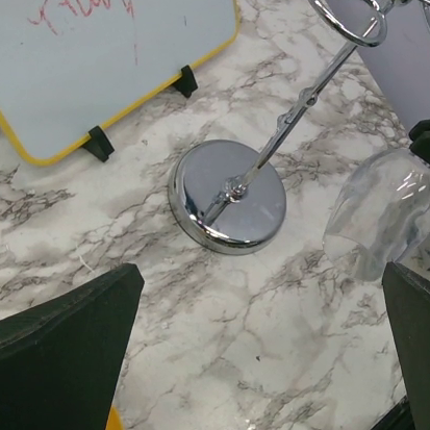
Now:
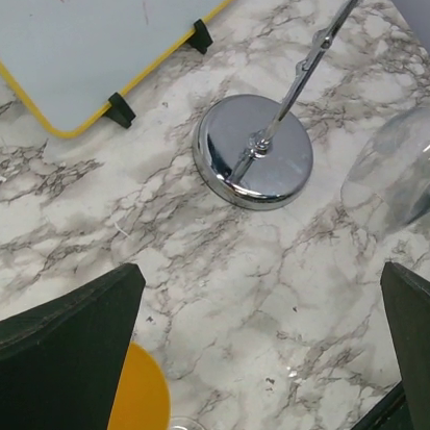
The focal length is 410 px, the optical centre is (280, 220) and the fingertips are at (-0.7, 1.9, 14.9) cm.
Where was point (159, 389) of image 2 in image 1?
out of view
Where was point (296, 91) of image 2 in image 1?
[277, 141]
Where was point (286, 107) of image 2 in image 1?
[266, 156]
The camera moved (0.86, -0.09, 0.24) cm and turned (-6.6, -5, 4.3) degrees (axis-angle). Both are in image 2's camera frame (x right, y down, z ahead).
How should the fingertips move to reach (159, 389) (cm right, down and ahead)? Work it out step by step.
Match in image 1: out of view, so can't triangulate
Depth ≈ 23.6 cm
Right of the camera = (x − centre x) × depth ÷ focal length = (159 − 280) × 23.6 ÷ 410 = -7.0 cm
Down from the camera = (y − centre y) × depth ÷ focal length = (389 − 220) × 23.6 ÷ 410 = 9.7 cm
Offset = (right, down, depth) − fingertips = (-7.0, 9.7, 23.6) − (-0.7, 1.9, 14.9) = (-6.3, 7.8, 8.7) cm
Would the fingertips close on that exact spot? no
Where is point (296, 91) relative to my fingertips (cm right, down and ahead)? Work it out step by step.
Match in image 1: (277, 141)
Lens distortion: small
Corrected for the turn = (277, 141) rotated by (6.6, 5, -4.3) degrees = (305, 90)
Parallax in x = 305 − 296 = 9 px, too small to triangulate
Depth ≈ 35.5 cm
Right of the camera = (x − centre x) × depth ÷ focal length = (296 − 280) × 35.5 ÷ 410 = 1.4 cm
Down from the camera = (y − centre y) × depth ÷ focal length = (91 − 220) × 35.5 ÷ 410 = -11.2 cm
Offset = (right, down, depth) − fingertips = (1.4, -11.2, 35.5) − (-0.7, 1.9, 14.9) = (2.1, -13.1, 20.6) cm
Would the fingertips close on that exact spot? no
